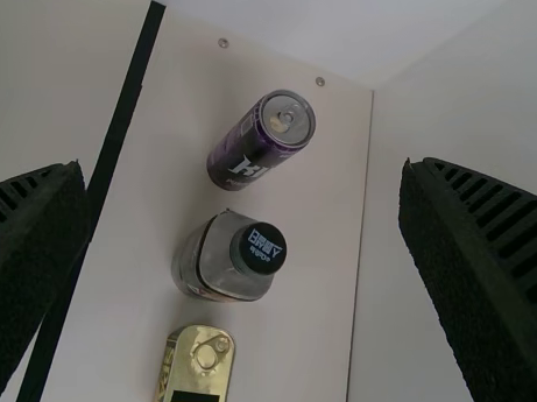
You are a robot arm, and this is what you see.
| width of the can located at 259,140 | 0.054m. |
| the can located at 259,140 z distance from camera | 0.393m. |
